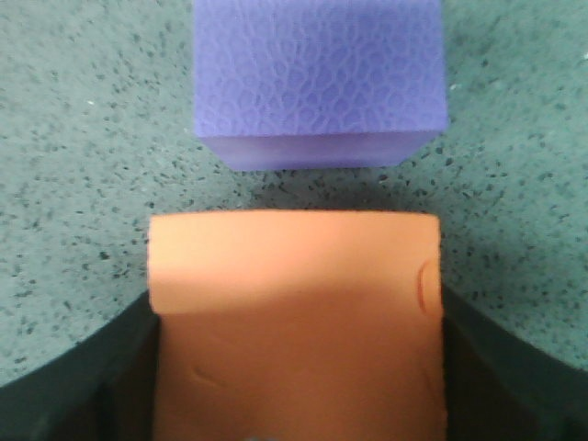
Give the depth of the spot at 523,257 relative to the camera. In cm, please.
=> 16.0 cm
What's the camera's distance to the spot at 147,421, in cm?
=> 8.7 cm
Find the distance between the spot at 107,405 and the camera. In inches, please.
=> 2.7 in
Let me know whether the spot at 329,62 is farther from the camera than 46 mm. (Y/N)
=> Y
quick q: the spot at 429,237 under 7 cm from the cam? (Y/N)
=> N
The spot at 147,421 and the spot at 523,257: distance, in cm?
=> 13.3 cm
